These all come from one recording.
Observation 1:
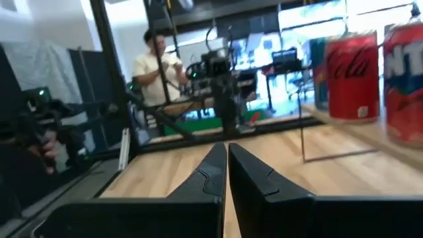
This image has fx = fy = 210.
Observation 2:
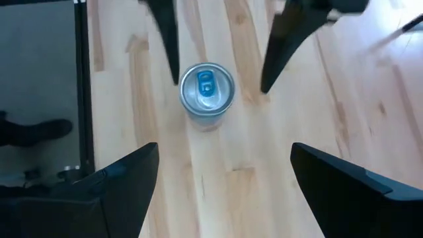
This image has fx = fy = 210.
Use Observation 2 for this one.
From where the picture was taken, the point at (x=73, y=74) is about 1.1 feet away.
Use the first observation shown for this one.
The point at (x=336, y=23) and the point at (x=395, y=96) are 16.4 feet apart.
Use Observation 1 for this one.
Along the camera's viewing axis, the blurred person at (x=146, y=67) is 6.7 feet out.
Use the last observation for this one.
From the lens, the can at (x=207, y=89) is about 0.7 feet away.
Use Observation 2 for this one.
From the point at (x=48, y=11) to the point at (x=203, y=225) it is 1.4 feet.
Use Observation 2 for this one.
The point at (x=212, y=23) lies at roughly 1.2 feet from the camera.
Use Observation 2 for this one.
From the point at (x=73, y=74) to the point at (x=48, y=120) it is 0.3 feet.
